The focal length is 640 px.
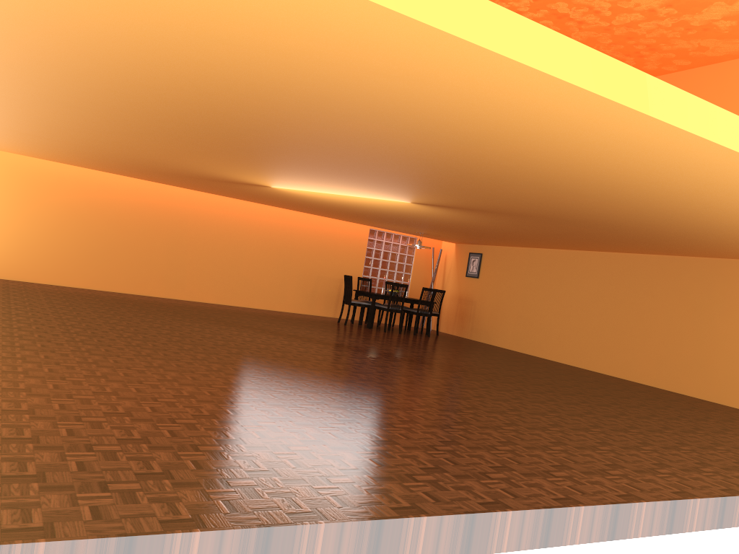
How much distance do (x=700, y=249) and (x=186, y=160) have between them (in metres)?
5.71

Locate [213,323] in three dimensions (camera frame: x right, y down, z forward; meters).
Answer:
(-1.84, 0.55, 7.56)

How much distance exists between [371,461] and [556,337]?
741cm

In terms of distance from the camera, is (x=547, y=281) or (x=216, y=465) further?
(x=547, y=281)

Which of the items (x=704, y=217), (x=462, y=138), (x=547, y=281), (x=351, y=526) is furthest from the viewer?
(x=547, y=281)

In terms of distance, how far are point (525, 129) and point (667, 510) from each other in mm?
1997

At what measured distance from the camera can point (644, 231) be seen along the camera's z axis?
21.0ft

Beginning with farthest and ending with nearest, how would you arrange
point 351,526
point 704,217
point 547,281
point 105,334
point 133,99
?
point 547,281, point 105,334, point 704,217, point 133,99, point 351,526

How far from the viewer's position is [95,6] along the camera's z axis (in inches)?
98.6

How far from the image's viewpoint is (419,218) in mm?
8586

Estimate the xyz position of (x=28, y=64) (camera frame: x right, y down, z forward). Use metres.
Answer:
(-1.92, -1.19, 3.60)

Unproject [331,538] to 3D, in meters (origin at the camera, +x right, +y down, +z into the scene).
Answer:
(-0.13, 0.88, 2.15)

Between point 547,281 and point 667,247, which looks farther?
point 547,281

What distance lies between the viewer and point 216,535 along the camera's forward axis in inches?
76.6

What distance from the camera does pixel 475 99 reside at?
294 cm

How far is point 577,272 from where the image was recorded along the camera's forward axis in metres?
9.59

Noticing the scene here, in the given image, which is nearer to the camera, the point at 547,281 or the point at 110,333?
the point at 110,333

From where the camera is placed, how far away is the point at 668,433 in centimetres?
491

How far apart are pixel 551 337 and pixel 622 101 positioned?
24.8ft

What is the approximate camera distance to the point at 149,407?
3.27 m

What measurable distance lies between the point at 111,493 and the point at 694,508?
2.71 m

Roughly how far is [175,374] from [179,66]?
2.01 meters

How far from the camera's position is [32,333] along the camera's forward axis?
491cm
